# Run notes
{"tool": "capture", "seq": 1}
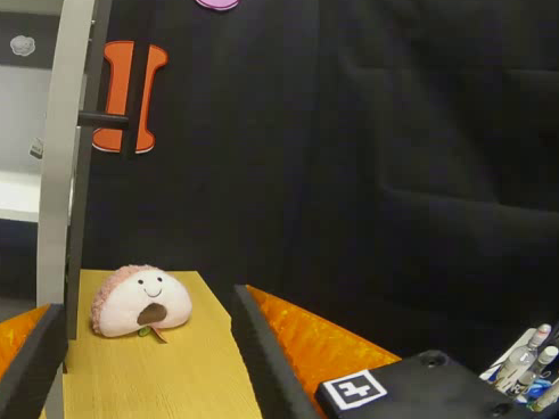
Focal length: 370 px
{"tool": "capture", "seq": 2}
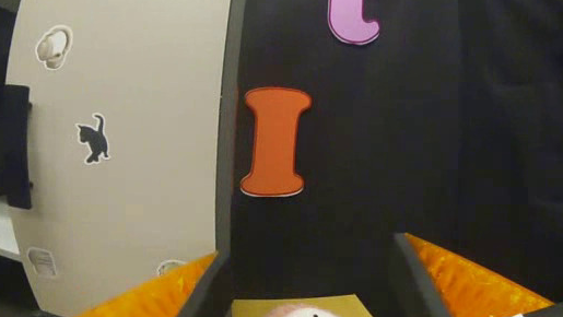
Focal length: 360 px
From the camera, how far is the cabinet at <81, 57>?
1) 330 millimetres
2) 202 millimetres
1)
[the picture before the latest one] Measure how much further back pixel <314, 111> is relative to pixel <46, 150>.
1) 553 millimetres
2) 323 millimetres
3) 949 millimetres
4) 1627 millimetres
3)
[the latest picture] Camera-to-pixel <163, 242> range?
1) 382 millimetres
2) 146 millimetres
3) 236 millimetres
1)
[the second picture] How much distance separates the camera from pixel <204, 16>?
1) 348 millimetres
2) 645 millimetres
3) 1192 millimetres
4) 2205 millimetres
1)
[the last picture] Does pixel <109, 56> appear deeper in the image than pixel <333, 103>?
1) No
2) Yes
1)
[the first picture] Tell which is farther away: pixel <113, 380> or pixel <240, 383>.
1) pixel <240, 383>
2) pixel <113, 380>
1)
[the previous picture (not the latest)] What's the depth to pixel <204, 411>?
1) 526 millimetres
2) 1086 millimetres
1)
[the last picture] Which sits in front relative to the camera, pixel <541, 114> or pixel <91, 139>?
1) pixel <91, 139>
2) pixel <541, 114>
1)
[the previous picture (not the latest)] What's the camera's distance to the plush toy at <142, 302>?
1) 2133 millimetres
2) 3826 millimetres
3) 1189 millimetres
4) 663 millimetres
4)
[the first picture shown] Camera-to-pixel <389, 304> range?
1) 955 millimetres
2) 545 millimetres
1)
